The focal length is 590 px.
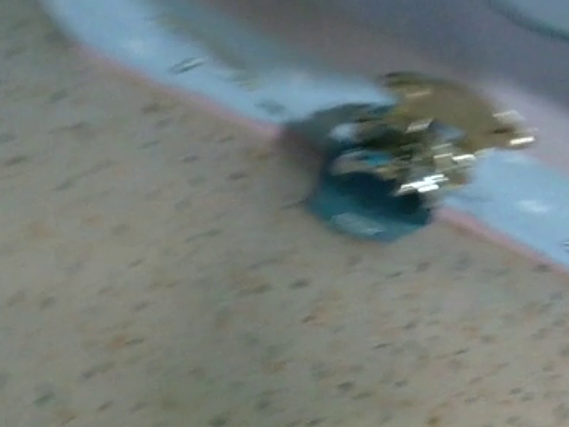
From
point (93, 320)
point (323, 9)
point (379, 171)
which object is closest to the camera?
point (323, 9)

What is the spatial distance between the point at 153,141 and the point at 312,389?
0.231 ft

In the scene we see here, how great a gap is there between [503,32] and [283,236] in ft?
0.261

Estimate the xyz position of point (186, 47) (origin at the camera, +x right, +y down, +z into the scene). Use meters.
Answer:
(-0.018, -0.030, 0.110)

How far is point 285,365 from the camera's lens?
13.8 cm

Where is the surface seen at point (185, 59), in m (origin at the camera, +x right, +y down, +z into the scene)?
(-0.019, -0.030, 0.117)

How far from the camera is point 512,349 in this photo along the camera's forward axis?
14.3 cm

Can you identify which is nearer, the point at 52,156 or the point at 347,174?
the point at 347,174

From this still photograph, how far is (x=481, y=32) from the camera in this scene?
0.074m

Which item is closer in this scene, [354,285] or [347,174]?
[347,174]

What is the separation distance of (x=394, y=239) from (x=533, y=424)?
2.26 inches

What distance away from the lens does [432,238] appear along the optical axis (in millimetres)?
146

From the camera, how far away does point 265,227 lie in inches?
5.63

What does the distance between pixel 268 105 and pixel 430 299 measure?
6.2 centimetres

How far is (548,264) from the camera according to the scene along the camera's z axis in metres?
0.148

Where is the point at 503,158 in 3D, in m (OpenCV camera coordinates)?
(0.035, -0.009, 0.095)

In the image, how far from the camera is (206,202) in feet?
0.469

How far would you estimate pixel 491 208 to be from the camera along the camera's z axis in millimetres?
124

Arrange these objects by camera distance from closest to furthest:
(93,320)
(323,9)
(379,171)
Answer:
(323,9) < (379,171) < (93,320)

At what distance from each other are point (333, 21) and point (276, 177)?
71 millimetres

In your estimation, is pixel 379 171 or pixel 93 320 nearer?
pixel 379 171

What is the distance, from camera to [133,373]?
0.136 m

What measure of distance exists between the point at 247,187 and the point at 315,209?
0.018 meters
